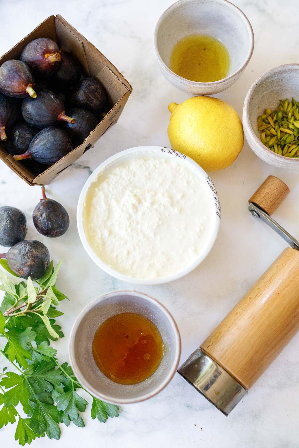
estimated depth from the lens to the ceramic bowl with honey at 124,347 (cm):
50.3
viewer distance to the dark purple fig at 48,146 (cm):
48.0
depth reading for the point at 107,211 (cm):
50.4
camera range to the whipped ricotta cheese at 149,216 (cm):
49.9
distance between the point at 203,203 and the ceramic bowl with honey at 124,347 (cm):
14.1
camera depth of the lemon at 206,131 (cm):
49.9
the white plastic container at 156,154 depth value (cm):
51.3
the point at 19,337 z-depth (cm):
49.5
